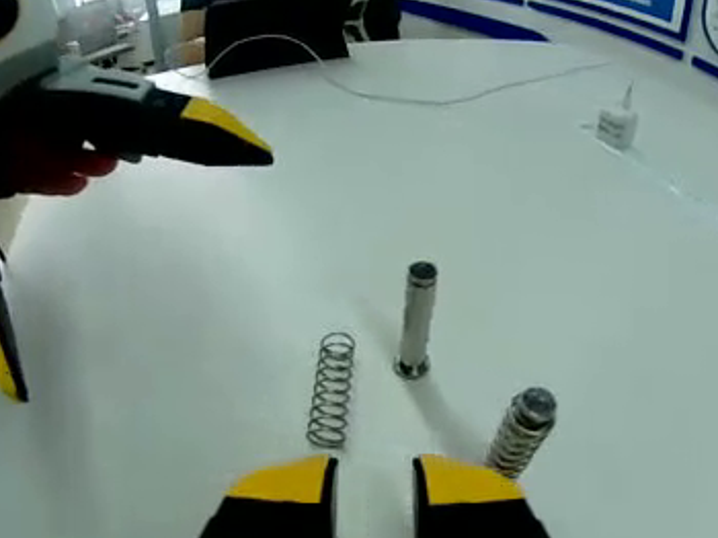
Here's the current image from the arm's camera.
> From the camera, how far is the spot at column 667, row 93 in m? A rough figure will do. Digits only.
0.65
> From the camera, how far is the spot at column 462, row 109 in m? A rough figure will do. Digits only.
0.45
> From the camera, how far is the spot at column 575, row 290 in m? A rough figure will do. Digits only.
0.23
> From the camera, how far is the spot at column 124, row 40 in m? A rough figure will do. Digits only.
3.20
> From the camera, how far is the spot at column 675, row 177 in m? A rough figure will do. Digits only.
0.36
